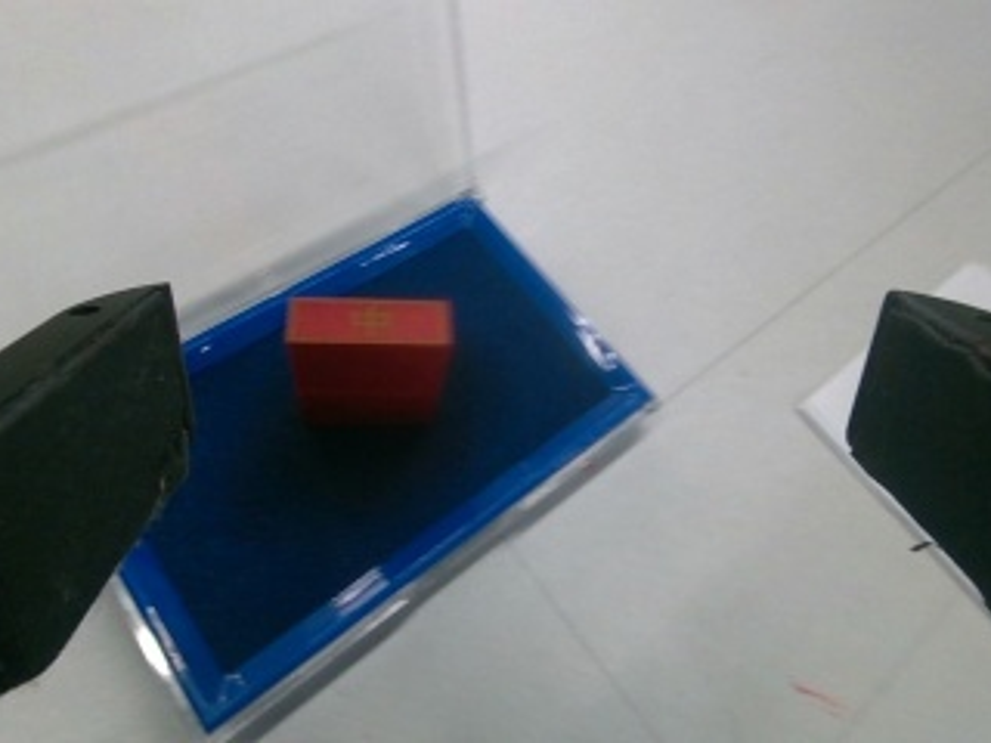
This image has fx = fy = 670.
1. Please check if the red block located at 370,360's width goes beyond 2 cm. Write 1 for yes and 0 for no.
1
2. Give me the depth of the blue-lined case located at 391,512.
162 mm.
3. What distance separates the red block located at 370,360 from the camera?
142 mm.
